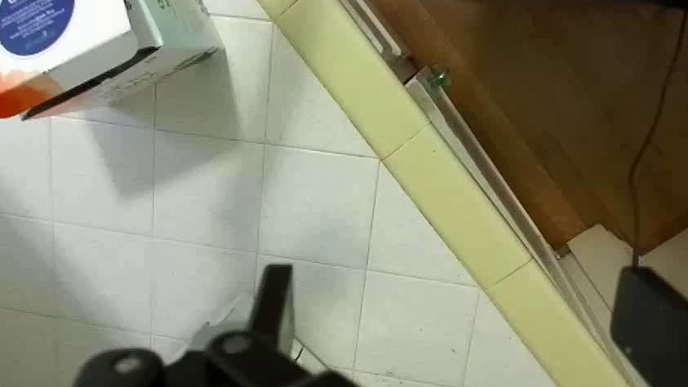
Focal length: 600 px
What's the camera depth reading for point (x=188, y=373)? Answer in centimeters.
11.3 cm.
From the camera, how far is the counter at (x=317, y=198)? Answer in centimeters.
55.9 cm.
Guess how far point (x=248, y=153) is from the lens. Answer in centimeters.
55.9 cm.
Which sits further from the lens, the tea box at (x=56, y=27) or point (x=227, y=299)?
Point (x=227, y=299).
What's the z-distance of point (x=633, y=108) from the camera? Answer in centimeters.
139.8 cm.
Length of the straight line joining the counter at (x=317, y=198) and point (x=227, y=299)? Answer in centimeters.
14.2 cm.
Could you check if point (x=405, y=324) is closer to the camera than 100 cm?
Yep.
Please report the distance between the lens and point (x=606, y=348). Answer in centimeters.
57.1 cm.
